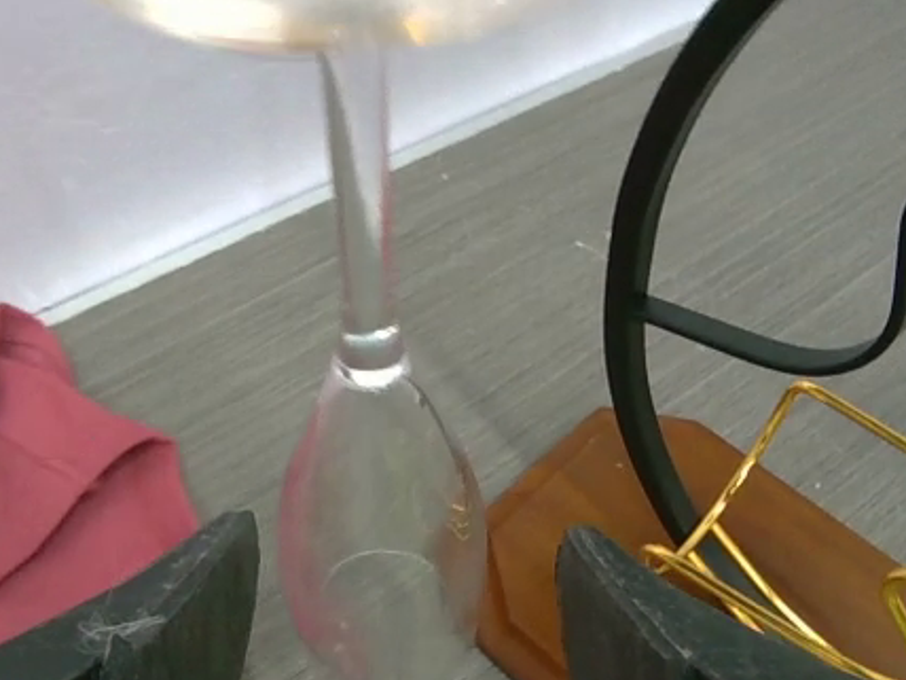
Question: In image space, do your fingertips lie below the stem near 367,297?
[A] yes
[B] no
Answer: A

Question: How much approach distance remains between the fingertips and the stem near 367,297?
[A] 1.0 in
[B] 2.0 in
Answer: A

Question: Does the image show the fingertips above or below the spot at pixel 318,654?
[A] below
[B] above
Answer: B

